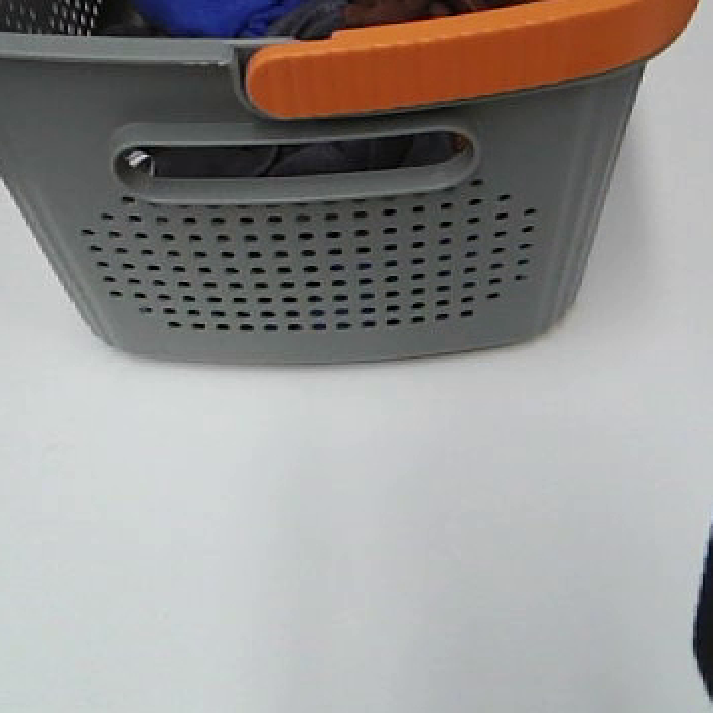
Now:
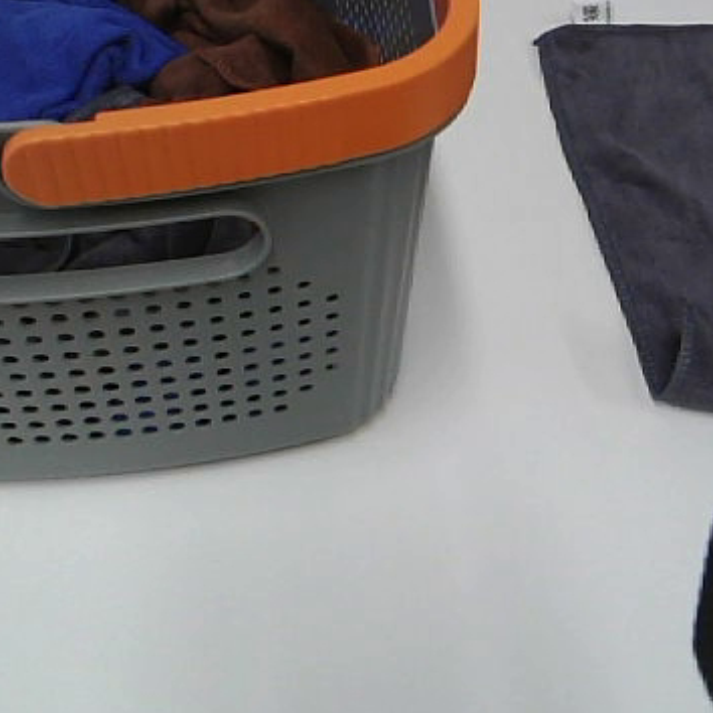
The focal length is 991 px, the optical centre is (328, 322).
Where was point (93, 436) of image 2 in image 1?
[292, 328]
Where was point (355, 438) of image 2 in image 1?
[533, 346]
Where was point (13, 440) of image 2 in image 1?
[220, 326]
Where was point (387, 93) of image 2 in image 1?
[614, 15]
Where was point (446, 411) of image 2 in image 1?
[625, 326]
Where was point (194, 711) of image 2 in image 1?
[375, 583]
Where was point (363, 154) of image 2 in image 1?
[582, 74]
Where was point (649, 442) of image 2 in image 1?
out of view
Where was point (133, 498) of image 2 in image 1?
[322, 387]
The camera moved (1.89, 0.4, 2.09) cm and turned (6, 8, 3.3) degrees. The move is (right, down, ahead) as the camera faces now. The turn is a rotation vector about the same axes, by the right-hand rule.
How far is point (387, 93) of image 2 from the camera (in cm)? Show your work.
In image 1: (614, 15)
Lens distortion: small
Corrected for the turn = (614, 15) rotated by (-6, -8, -3.3) degrees = (449, 121)
Parallax in x = 449 − 387 = 62 px
Pixels from centre = 449 − 328 = 121 px
Depth = (focal length × move right − pixels from centre × move ahead) / parallax = (991 × 1.89 − 121 × 2.09) / 62 = (1872.99 − 252.89) / 62 = 1620.1 / 62 = 26.1 cm
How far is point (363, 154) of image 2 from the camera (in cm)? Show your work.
In image 1: (582, 74)
Lens distortion: small
Corrected for the turn = (582, 74) rotated by (-6, -8, -3.3) degrees = (424, 177)
Parallax in x = 424 − 363 = 61 px
Pixels from centre = 424 − 328 = 96 px
Depth = (focal length × move right − pixels from centre × move ahead) / parallax = (991 × 1.89 − 96 × 2.09) / 61 = (1872.99 − 200.64) / 61 = 1672.35 / 61 = 27.4 cm
